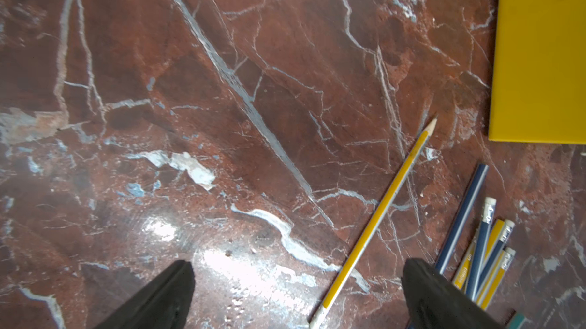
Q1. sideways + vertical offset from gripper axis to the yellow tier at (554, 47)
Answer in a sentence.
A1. In the tool frame, pointing the fingers straight at the yellow tier at (554, 47) calls for a shift of 16.6 centimeters to the right and 7.8 centimeters up.

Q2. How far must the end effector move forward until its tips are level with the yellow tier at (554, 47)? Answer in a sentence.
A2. The yellow tier at (554, 47) lies ahead of the gripper tips, along the gripper axis, by 9.0 centimeters.

